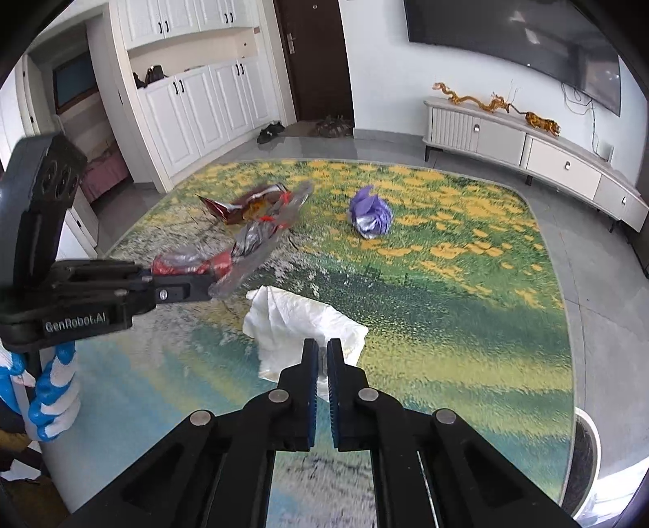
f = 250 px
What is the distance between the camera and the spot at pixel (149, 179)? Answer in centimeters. Looks like 174.5 cm.
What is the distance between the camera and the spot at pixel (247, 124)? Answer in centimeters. Looks like 217.4 cm.
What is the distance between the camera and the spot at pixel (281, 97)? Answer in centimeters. Looks like 227.7 cm.
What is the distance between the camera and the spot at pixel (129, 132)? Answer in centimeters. Looks like 137.9 cm.
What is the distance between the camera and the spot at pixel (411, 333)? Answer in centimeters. Looks like 15.6 cm.
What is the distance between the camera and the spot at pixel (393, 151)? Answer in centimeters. Looks like 158.2 cm.
